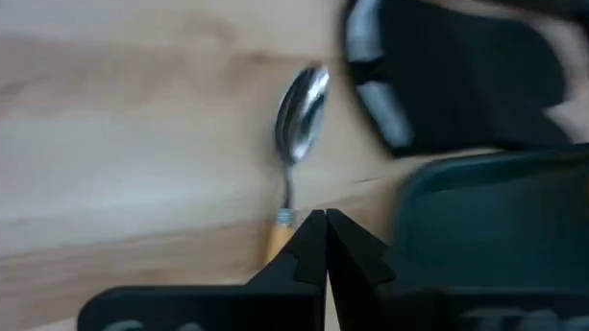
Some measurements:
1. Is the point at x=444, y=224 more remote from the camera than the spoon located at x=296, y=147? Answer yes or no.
Yes
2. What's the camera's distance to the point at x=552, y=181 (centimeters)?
Approximately 30.4 cm
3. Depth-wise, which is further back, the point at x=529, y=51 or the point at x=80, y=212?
The point at x=529, y=51
